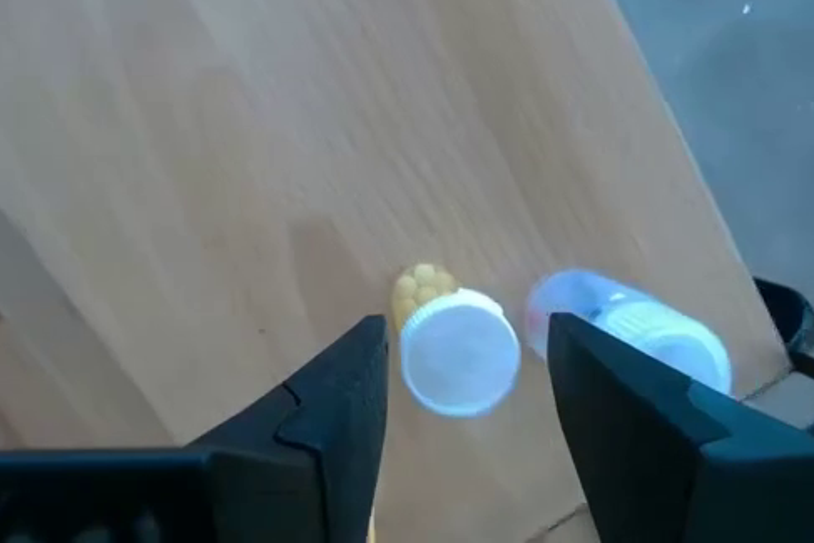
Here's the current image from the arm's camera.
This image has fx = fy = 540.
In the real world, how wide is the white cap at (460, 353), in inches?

I'd put it at 1 in.

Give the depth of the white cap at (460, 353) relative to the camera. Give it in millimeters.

Approximately 117 mm.

